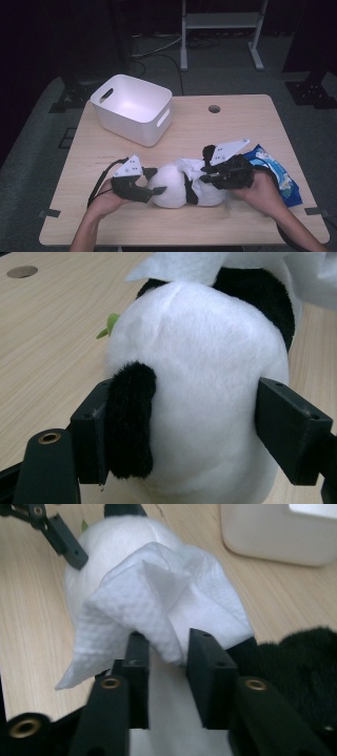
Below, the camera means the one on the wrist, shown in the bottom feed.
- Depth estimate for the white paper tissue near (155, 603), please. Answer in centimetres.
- 9.8 cm from the camera.
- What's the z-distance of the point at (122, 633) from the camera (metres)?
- Somewhere near 0.115 m.
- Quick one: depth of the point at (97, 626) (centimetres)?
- Roughly 11.2 cm from the viewpoint.
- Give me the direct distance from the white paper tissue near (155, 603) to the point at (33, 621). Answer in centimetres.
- Approximately 21.4 cm.
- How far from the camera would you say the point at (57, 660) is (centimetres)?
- Looks like 23.6 cm.
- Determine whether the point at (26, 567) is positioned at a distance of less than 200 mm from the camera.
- no
